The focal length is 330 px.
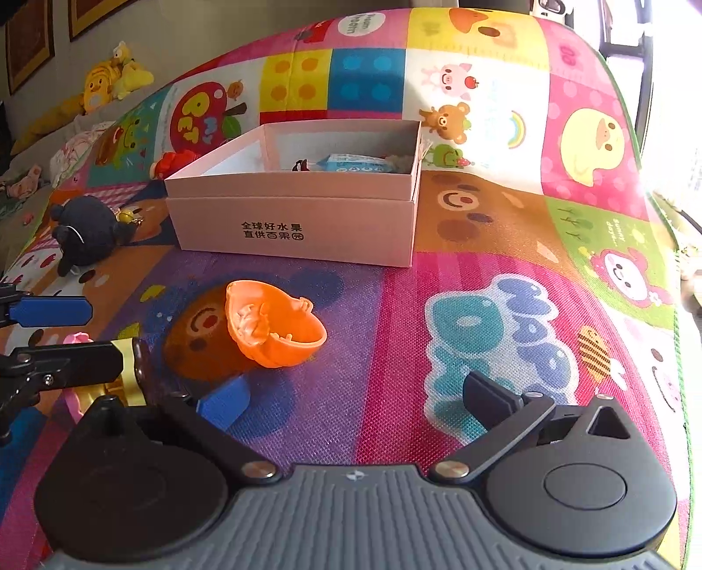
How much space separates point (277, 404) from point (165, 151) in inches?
19.26

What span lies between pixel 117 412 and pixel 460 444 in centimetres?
13.2

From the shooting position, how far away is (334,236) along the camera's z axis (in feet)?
0.731

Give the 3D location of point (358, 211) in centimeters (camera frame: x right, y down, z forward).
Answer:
(0.2, -5.5, 20.7)

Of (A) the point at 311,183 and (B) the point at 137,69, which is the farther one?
(B) the point at 137,69

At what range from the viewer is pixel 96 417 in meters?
0.065

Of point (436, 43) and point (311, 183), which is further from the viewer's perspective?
point (436, 43)

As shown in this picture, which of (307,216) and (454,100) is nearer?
(307,216)

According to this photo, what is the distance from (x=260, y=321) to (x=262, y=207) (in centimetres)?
9.2

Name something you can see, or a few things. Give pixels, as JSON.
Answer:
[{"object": "orange shell", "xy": [272, 329]}]

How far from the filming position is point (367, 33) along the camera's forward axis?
1.145 ft

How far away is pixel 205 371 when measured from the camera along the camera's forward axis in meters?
0.167

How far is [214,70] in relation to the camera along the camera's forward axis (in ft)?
1.306

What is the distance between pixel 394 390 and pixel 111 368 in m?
0.132

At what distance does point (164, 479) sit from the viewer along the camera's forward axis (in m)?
0.047

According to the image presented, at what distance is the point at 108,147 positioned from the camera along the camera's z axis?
449 mm

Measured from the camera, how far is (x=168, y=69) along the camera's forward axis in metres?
0.998

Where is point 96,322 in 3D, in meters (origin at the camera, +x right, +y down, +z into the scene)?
(-0.205, 0.021, 0.199)
